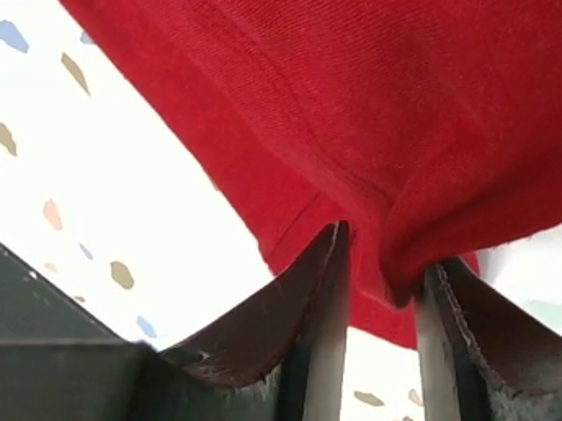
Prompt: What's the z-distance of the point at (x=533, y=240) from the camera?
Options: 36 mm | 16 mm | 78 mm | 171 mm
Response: 171 mm

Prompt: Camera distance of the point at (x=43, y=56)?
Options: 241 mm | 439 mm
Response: 241 mm

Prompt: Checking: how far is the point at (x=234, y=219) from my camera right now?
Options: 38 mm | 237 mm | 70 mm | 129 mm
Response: 237 mm

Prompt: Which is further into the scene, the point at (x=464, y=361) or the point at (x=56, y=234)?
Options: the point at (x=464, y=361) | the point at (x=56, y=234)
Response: the point at (x=56, y=234)

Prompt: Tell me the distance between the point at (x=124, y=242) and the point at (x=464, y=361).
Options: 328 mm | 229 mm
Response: 229 mm

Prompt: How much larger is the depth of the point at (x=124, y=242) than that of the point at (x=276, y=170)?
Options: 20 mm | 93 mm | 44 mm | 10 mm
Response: 93 mm

